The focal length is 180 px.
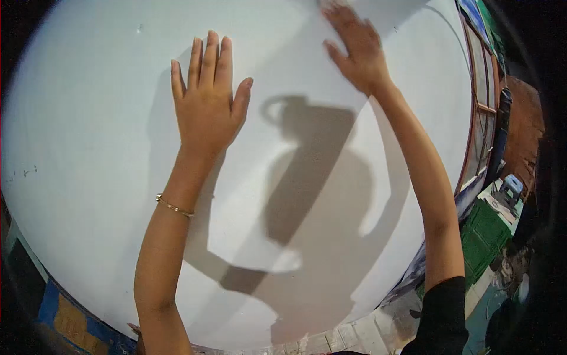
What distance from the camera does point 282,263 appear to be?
1.367 feet

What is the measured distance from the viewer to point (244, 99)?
22.0 centimetres

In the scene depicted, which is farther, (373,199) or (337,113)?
(373,199)

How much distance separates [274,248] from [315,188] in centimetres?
16.5

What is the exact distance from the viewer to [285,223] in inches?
13.77

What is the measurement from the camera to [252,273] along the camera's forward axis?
0.41 meters

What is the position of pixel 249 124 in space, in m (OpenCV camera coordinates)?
(-0.034, -0.079, 0.251)

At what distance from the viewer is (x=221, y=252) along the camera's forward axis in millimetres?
351

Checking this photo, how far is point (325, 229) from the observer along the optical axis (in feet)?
1.25

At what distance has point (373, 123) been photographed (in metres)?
0.28

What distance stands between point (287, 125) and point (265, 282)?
41.4cm

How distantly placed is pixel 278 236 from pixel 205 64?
0.33 metres

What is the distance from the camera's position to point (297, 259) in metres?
0.42

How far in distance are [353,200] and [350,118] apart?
0.571 feet

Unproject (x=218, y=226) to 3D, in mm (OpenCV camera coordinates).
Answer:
(-101, 87, 320)

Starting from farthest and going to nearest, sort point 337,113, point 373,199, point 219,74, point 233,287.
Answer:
point 233,287 → point 373,199 → point 337,113 → point 219,74

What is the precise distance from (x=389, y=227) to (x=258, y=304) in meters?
0.48

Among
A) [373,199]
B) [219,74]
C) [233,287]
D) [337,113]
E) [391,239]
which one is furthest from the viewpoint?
[391,239]

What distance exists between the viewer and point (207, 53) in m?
0.18

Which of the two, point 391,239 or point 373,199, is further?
point 391,239

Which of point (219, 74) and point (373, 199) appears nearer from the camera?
point (219, 74)

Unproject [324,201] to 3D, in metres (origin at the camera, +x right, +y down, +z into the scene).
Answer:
(0.101, 0.043, 0.344)

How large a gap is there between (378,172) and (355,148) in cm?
9.0
